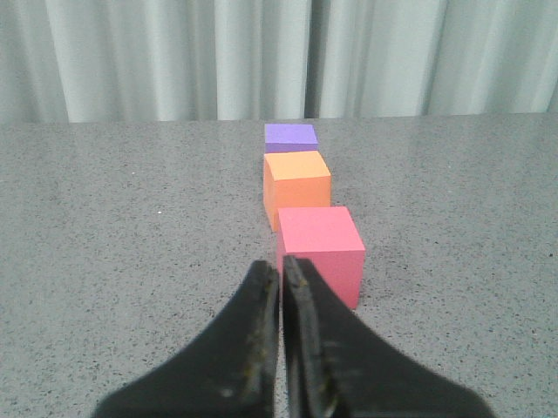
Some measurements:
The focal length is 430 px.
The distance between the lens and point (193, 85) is 70.6cm.
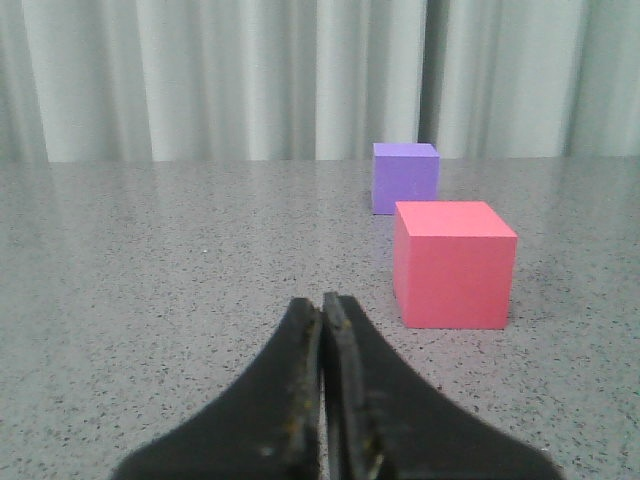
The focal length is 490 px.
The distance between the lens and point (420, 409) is 7.2cm.
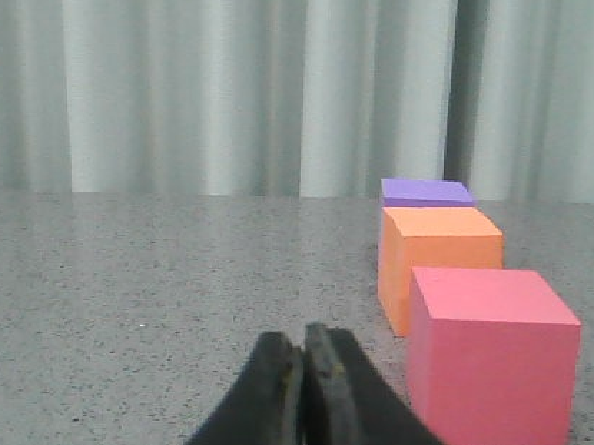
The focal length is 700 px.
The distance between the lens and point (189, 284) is 47.5cm.
